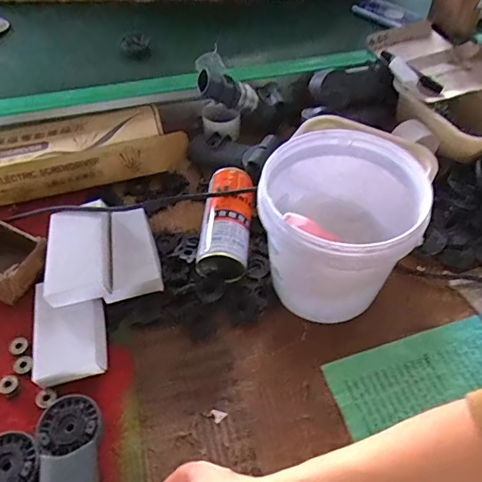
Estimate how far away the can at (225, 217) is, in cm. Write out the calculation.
Endpoints: (236, 167), (218, 278)
Real span ≈ 15.8 cm
Apparent span = √((236 − 218)² + (278 − 167)²) = 112 px
Focal length ≈ 450 px
Depth = focal length × real span ÷ apparent span = 450 × 15.8 ÷ 112 = 63.5 cm
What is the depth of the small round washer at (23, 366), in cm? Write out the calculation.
Endpoints: (12, 365), (32, 365)
Real span ≈ 2.3 cm
Apparent span = 32 − 12 = 20 px
Depth = focal length × real span ÷ apparent span = 450 × 2.3 ÷ 20 = 51.8 cm
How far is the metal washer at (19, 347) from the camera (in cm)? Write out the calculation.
Endpoints: (8, 346), (28, 346)
Real span ≈ 2.4 cm
Apparent span = 28 − 8 = 20 px
Depth = focal length × real span ÷ apparent span = 450 × 2.4 ÷ 20 = 54.0 cm
